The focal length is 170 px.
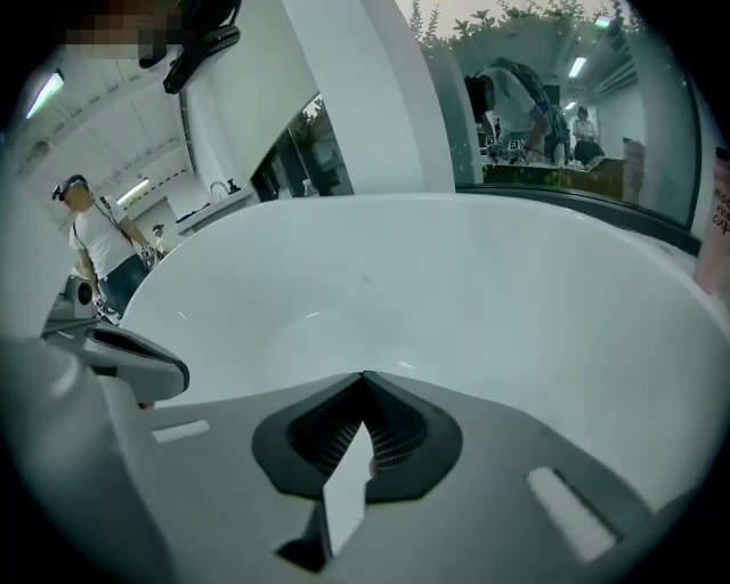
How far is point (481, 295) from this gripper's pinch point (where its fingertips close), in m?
0.24

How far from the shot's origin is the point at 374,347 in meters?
0.52

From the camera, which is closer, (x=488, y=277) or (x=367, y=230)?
(x=488, y=277)

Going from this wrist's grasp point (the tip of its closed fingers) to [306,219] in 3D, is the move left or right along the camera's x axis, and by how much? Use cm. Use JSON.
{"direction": "left", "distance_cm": 19.1}

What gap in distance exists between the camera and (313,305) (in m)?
0.70

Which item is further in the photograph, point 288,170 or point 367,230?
point 288,170

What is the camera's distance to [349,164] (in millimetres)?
369

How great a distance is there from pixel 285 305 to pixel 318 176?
881 mm

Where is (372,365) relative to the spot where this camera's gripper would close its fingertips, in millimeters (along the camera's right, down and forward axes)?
(27, 172, 390)

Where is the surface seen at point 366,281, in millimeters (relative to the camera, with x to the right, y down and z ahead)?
(3, -28, 472)

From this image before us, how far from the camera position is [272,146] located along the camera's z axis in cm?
77.7

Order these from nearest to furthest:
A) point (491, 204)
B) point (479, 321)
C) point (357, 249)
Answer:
point (491, 204), point (479, 321), point (357, 249)

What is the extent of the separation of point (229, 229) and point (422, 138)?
0.85 m

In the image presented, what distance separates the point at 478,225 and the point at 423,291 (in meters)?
0.17

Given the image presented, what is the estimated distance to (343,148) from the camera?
0.35 metres

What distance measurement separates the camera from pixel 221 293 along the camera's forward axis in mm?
658

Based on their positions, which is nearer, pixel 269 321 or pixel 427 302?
pixel 427 302

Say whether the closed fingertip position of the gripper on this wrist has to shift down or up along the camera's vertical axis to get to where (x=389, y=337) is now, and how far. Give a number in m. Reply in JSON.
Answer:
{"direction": "down", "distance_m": 0.081}

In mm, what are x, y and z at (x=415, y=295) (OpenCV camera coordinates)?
(108, 10, 364)

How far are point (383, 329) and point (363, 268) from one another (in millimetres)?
189

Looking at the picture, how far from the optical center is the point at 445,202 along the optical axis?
226mm

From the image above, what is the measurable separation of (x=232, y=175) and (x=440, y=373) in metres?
2.10

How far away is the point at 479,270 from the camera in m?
0.23

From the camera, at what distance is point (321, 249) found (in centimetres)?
55.4

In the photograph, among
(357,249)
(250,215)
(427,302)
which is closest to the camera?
(427,302)

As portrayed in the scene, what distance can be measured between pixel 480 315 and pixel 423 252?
0.15 metres

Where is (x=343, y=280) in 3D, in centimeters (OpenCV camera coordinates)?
(-7.1, -3.6, 55.3)
